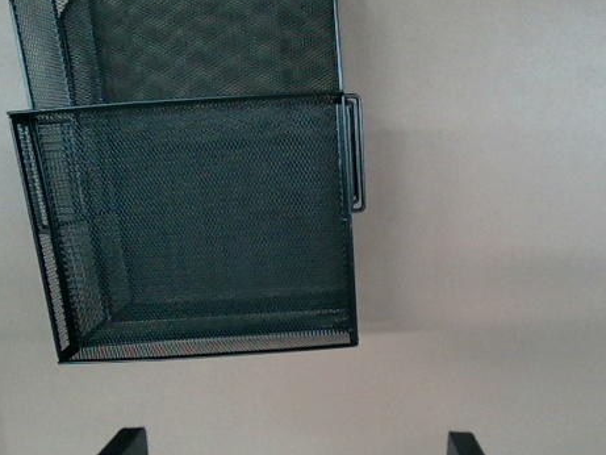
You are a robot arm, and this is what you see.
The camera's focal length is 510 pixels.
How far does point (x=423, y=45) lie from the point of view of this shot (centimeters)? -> Maybe 51.1 cm.
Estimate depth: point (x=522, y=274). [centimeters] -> Somewhere near 53.9 cm.
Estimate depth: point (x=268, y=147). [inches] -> 20.8 in from the camera.
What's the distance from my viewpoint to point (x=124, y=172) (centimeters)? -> Around 54.0 cm.
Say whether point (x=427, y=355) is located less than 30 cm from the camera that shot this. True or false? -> false
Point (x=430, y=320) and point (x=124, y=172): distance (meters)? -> I'd say 0.362 m.
